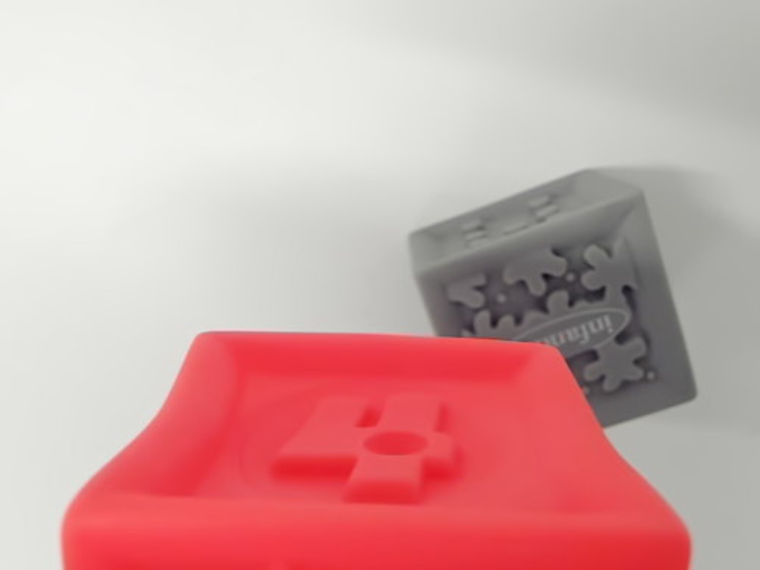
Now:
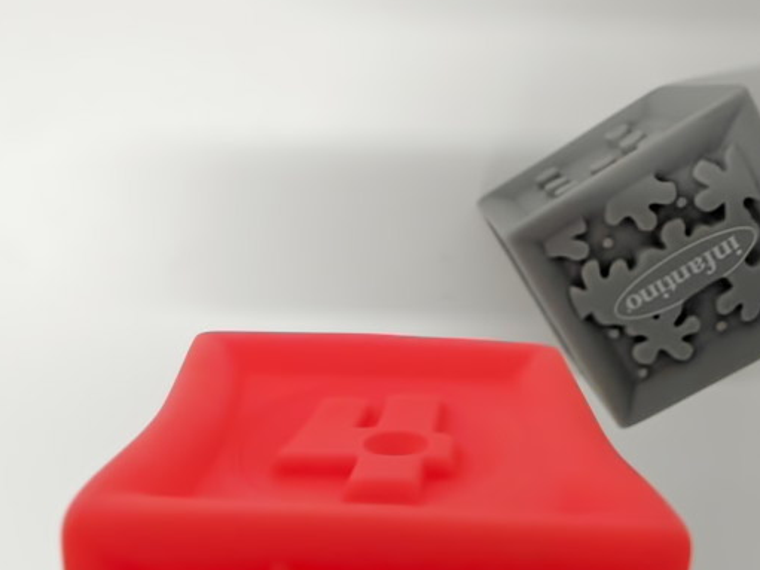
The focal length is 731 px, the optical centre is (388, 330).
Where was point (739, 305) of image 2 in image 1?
[603, 376]
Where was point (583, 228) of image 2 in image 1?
[483, 281]
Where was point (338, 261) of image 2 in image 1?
[272, 260]
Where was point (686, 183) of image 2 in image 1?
[577, 262]
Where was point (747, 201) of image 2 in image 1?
[625, 288]
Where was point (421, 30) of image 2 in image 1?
[387, 72]
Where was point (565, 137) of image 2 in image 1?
[496, 195]
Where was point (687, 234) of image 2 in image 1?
[570, 305]
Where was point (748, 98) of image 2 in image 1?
[642, 200]
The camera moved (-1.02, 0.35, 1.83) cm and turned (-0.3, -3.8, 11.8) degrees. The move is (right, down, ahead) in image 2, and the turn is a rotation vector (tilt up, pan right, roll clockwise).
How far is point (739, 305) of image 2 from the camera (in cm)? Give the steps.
In image 1: (603, 376)
Lens distortion: small
Without the rotation = (603, 376) rotated by (0.3, 3.8, -11.8) degrees = (661, 322)
Disparity in x = 661 − 739 = -78 px
Pixels from centre = 661 − 388 = 273 px
Depth = (focal length × move right − pixels from centre × move ahead) ÷ disparity = (731 × (-1.02) − 273 × 1.83) ÷ (-78) = (-745.62 − 499.59) ÷ (-78) = -1245.21 ÷ (-78) = 16.0 cm
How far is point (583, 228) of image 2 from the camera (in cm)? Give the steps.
In image 1: (483, 281)
Lens distortion: small
Without the rotation = (483, 281) rotated by (0.3, 3.8, -11.8) degrees = (520, 253)
Disparity in x = 520 − 583 = -63 px
Pixels from centre = 520 − 388 = 132 px
Depth = (focal length × move right − pixels from centre × move ahead) ÷ disparity = (731 × (-1.02) − 132 × 1.83) ÷ (-63) = (-745.62 − 241.56) ÷ (-63) = -987.18 ÷ (-63) = 15.7 cm
